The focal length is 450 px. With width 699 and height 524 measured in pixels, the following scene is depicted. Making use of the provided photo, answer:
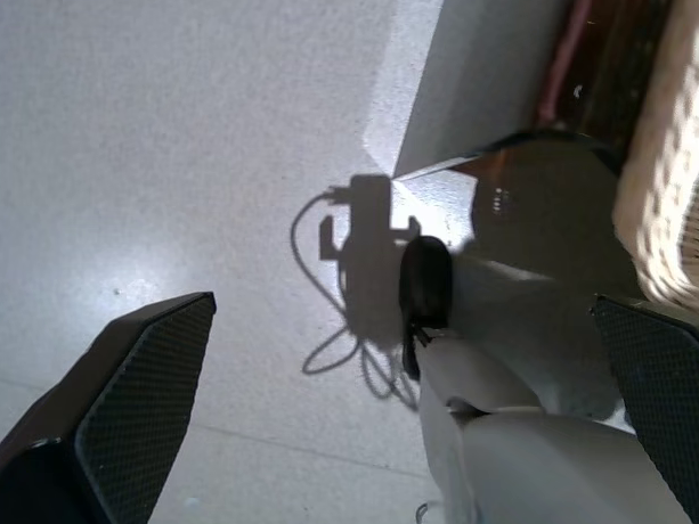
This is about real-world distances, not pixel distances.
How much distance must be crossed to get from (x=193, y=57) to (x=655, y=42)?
1.881 ft

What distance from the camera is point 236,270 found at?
63.4 centimetres

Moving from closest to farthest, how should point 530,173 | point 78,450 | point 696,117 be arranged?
1. point 78,450
2. point 696,117
3. point 530,173

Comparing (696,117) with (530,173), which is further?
(530,173)

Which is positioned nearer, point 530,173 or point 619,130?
point 619,130

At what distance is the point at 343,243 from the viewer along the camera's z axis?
0.62 meters

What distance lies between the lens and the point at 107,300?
0.66 meters

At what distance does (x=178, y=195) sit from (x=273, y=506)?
47.7 cm

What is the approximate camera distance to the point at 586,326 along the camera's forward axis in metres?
0.59

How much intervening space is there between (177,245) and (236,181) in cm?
12.6

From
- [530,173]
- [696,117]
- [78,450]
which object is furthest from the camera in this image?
[530,173]

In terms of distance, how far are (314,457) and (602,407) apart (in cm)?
40.4

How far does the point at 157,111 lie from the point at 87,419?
25.86 inches

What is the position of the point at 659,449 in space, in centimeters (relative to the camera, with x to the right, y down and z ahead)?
(6.1, 3.7, 8.6)

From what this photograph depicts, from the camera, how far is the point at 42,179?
2.148 feet

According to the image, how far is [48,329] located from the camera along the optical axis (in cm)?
66.8

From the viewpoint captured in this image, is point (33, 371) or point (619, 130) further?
point (33, 371)

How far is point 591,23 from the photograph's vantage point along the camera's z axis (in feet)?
0.78

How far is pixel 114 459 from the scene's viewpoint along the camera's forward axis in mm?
70

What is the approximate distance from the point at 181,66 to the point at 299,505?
2.148 ft

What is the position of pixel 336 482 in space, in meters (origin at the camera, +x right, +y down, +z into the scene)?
(-0.018, 0.321, 0.647)

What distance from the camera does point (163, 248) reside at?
2.109ft

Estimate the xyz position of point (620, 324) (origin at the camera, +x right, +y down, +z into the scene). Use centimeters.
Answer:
(5.9, 1.3, 9.6)
